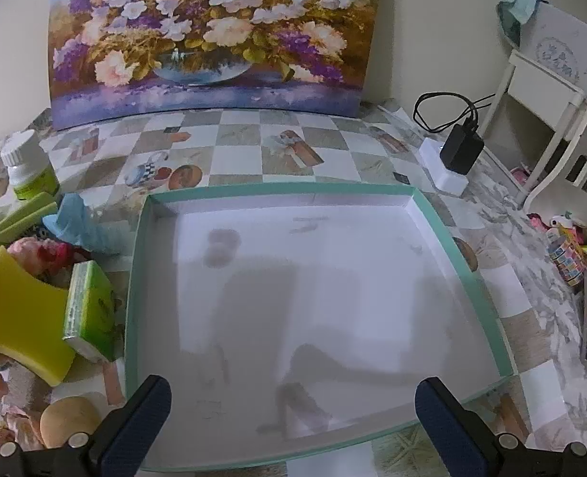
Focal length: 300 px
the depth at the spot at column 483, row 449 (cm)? Approximately 5.0 cm.
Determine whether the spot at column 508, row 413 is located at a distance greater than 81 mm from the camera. Yes.
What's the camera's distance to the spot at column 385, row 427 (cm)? Approximately 16.9 cm.
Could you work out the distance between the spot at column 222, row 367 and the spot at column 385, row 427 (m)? Approximately 0.126 m.
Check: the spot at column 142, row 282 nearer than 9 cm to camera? No.
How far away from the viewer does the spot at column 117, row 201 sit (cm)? Approximately 29.0 cm.
